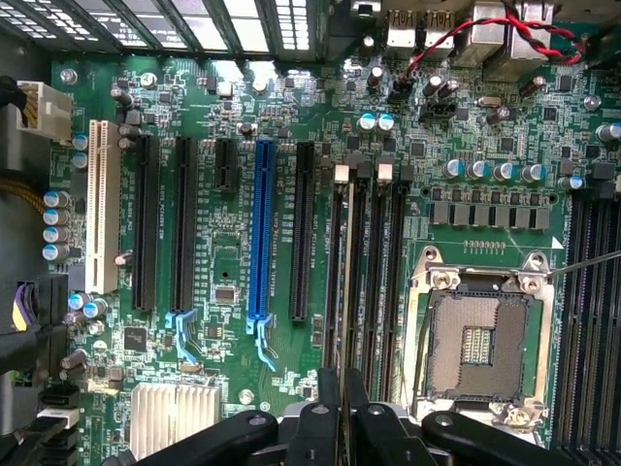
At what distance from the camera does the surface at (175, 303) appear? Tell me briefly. Looks like 19.6 centimetres.
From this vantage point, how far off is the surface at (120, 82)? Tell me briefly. Estimated at 19.8 centimetres.
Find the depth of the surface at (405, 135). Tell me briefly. Around 19.8 centimetres.
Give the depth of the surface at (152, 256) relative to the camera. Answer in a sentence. It's about 20.0 centimetres away.
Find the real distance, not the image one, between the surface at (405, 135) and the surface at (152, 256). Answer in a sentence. I get 14.6 centimetres.
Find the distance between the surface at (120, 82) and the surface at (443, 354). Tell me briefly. About 22.3 centimetres, straight-line.
